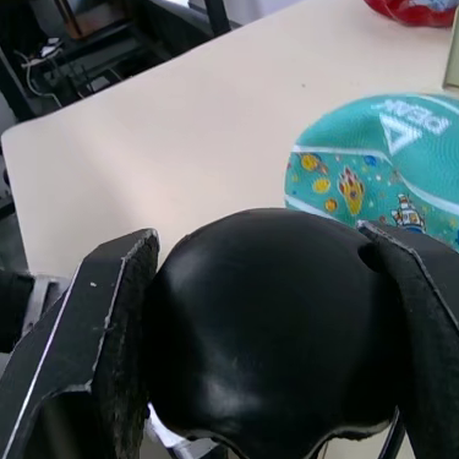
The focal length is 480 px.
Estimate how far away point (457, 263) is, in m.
0.07
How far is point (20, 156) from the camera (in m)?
0.71
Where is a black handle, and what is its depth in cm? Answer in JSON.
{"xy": [264, 331], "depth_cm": 7.1}
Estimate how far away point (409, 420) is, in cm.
7.5
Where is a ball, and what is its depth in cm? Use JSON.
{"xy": [417, 184], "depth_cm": 28.8}
